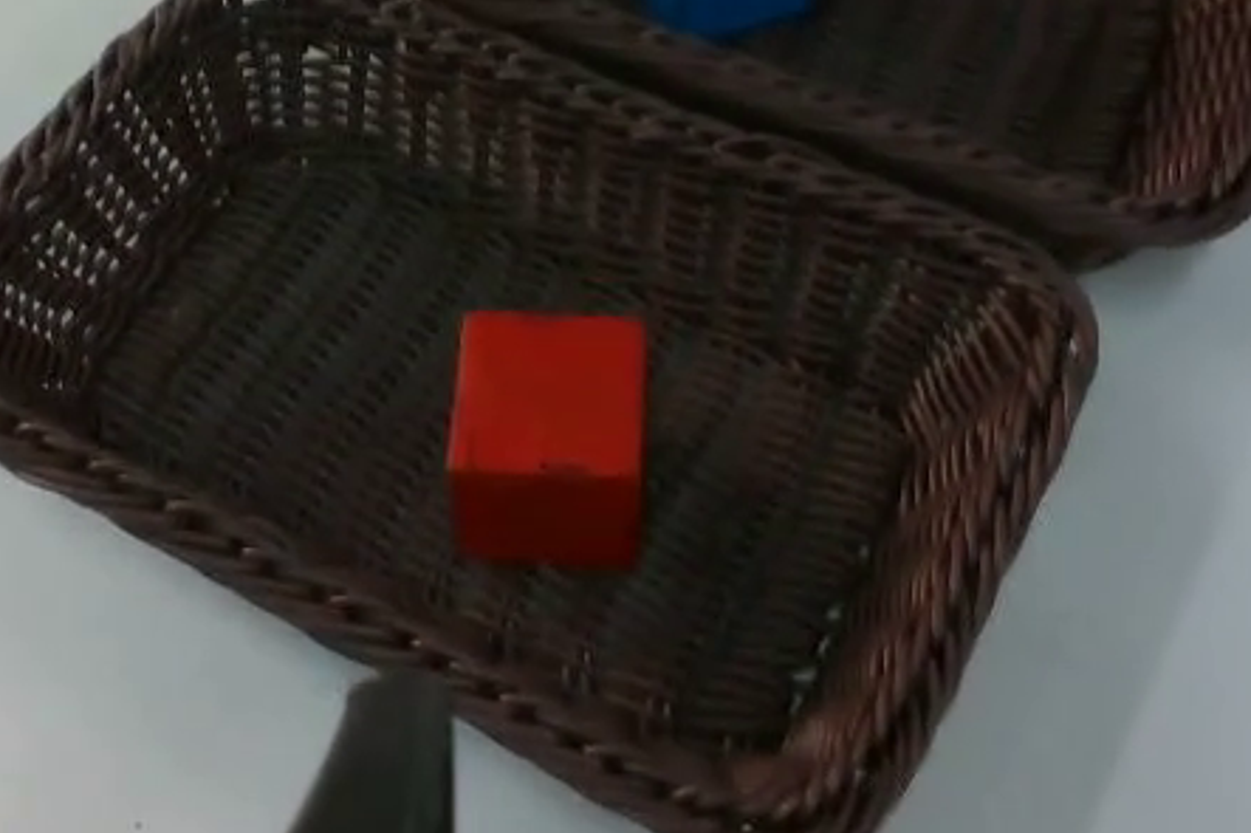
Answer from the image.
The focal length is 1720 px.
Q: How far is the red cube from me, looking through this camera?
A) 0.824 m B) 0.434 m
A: B
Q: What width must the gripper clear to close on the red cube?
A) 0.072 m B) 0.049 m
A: B
